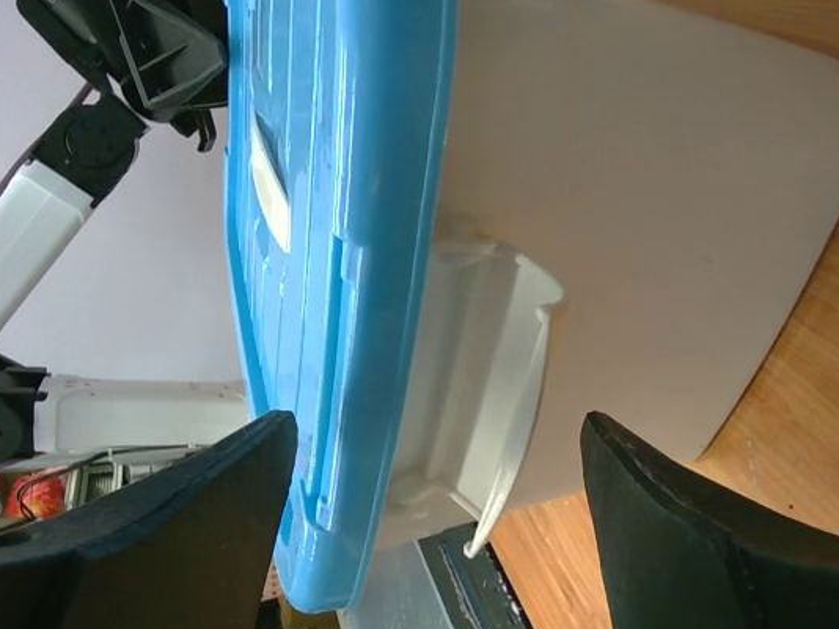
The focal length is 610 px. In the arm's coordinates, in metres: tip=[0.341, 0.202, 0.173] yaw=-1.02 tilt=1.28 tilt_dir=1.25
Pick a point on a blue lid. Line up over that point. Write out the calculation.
Blue lid: pixel (344, 52)
Where the gripper would land: (503, 419)
Error right in the image ≈ 0.027 m, after correcting for the viewing angle (in raw pixels, the point is left of the landing spot)
Error up in the image ≈ 0.074 m
Image right, in the arm's axes = (cos(yaw), sin(yaw)) = (cos(-1.02), sin(-1.02)) = (0.523, -0.852)
Image up, in the arm's axes = (-sin(yaw), cos(yaw)) = (0.852, 0.523)
Move = error right × image right + error up × image up = 0.027 × (0.523, -0.852) + 0.074 × (0.852, 0.523) = (0.077, 0.016) m
Goal = tip + move = (0.341, 0.202) + (0.077, 0.016) = (0.418, 0.218) m
Distance to move = √(0.077² + 0.016²) = 0.079 m
Lined up before moving (within 0.02 m)? 0.079 ≥ 0.02, so no
